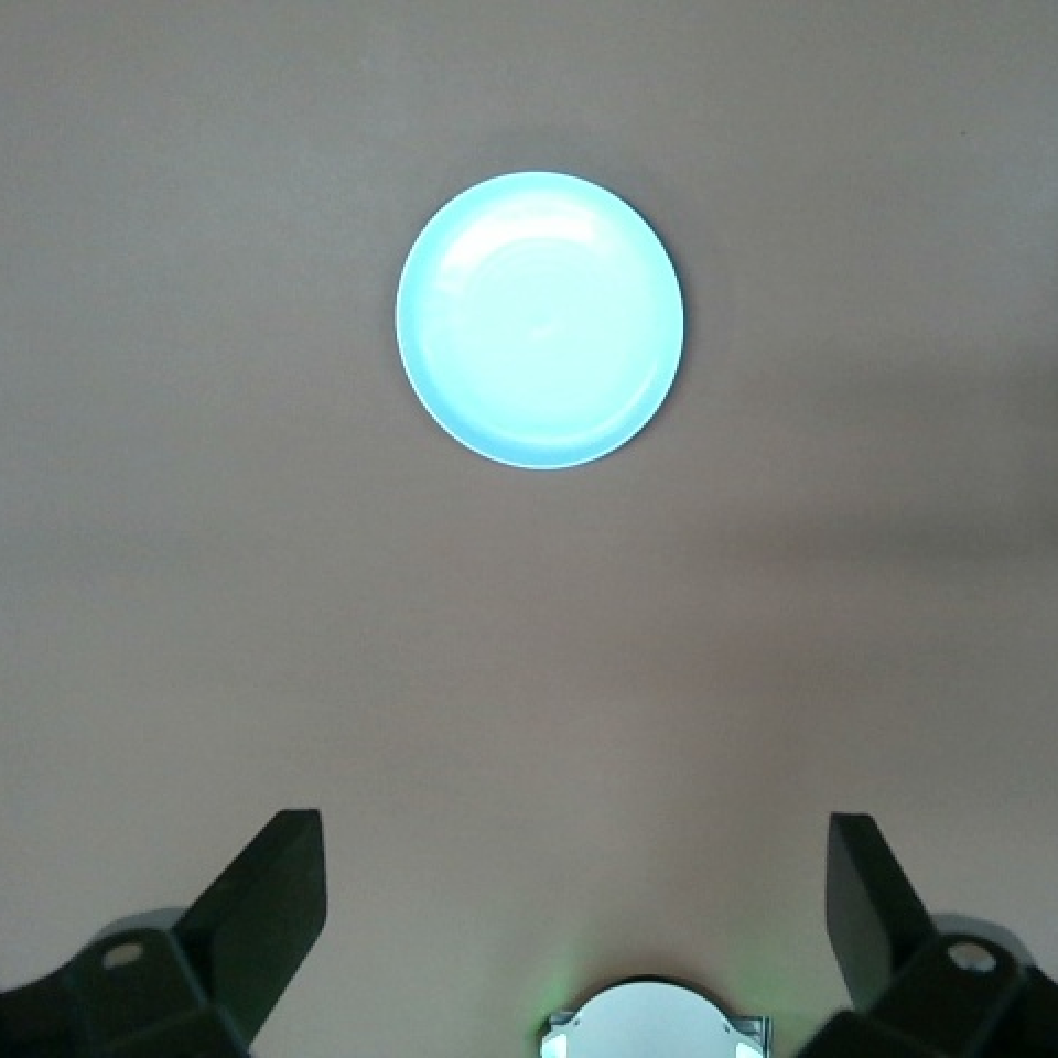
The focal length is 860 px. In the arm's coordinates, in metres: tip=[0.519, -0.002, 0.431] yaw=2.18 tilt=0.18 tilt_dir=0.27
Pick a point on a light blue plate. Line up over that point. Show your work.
Light blue plate: at (543, 322)
Spot straight below the gripper: (649, 469)
Offset right in the picture ≈ -0.067 m
Offset up in the picture ≈ 0.099 m
Picture right, in the arm's axes = (cos(yaw), sin(yaw)) = (cos(2.18), sin(2.18)) = (-0.572, 0.820)
Picture up, in the arm's axes = (-sin(yaw), cos(yaw)) = (-0.820, -0.572)
Move = offset right × picture right + offset up × picture up = -0.067 × (-0.572, 0.820) + 0.099 × (-0.820, -0.572) = (-0.043, -0.112) m
Target = tip + move = (0.519, -0.002) + (-0.043, -0.112) = (0.476, -0.114) m
Length of the move = √((-0.043)² + (-0.112)²) = 0.120 m
Already lined up (within 0.02 m)? 0.120 ≥ 0.02, so no
